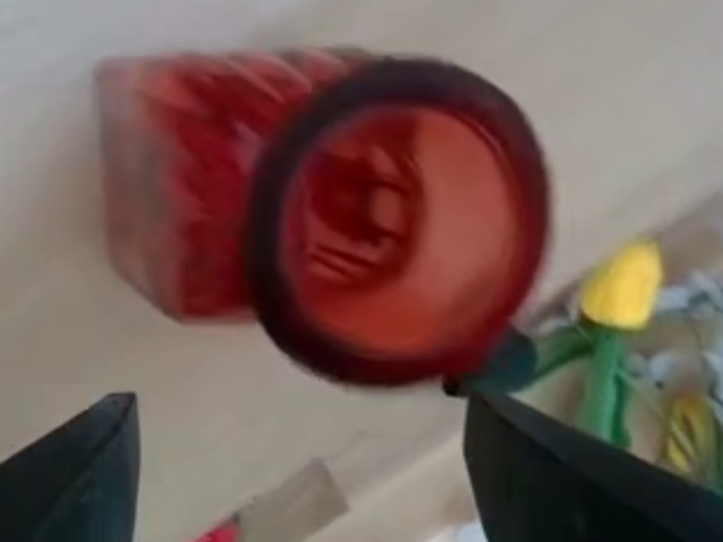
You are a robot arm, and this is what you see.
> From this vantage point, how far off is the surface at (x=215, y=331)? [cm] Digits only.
19.0
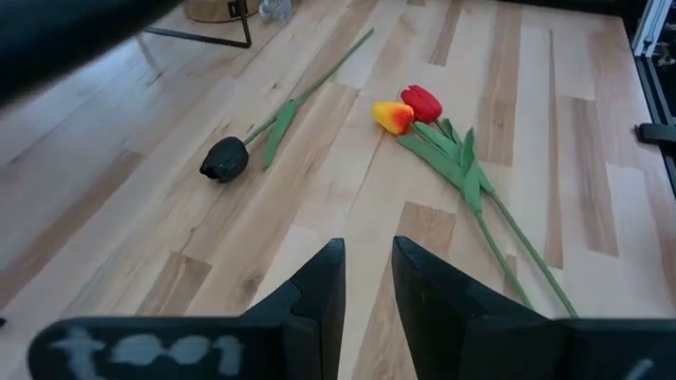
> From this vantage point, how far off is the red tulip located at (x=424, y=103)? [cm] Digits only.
35.0
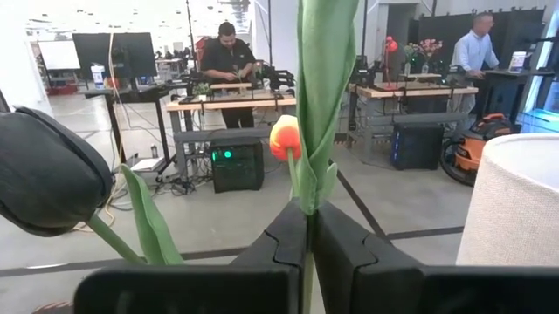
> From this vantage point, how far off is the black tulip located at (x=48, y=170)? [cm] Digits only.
9.2
